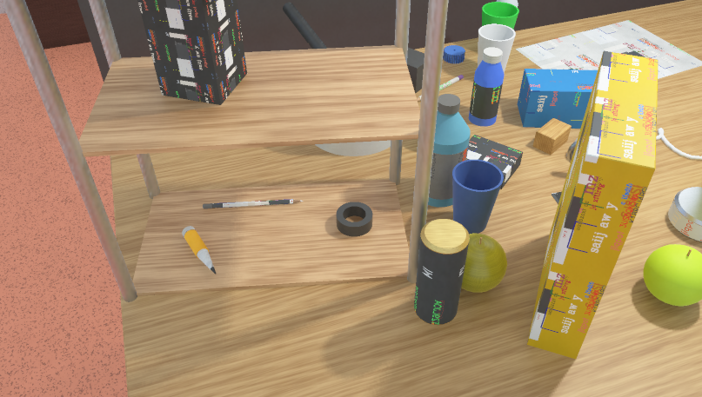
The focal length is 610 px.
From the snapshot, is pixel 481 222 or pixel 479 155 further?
pixel 479 155

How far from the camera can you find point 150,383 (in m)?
0.682

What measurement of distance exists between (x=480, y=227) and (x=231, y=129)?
379 mm

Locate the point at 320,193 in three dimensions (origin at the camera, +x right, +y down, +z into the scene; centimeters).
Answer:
(-4.5, -0.8, 90.8)

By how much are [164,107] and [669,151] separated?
2.565 ft

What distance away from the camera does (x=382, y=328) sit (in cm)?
73.4

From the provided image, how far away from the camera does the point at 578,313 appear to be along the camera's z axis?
2.134ft

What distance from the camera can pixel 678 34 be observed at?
127.7 centimetres

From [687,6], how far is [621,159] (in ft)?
3.546

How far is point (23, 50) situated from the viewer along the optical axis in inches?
20.99

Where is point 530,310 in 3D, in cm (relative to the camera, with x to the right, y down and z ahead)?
(22.0, 13.8, 75.2)

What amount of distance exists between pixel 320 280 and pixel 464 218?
214mm

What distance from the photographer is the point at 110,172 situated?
2.231m

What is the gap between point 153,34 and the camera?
2.109 feet

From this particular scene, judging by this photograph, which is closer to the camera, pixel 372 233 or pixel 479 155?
pixel 372 233

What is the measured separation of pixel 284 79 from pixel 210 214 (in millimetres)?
258

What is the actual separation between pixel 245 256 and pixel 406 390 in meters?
0.281

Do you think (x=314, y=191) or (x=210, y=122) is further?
(x=314, y=191)

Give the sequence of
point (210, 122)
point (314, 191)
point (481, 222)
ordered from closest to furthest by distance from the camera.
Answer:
point (210, 122)
point (481, 222)
point (314, 191)

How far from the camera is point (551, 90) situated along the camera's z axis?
3.234 ft

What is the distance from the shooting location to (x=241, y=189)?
0.916 meters

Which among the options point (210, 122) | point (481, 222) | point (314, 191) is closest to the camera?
point (210, 122)

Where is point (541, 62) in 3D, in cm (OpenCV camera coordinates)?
(37.4, -26.8, 119.7)
